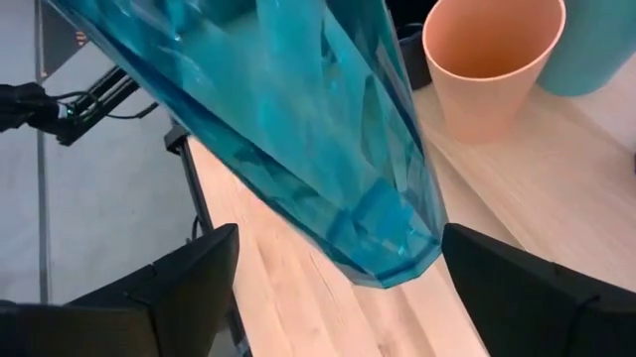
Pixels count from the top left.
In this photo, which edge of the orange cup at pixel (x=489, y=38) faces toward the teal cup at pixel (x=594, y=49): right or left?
Right.
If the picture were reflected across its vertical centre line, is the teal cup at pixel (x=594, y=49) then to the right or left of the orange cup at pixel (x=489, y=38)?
Left.
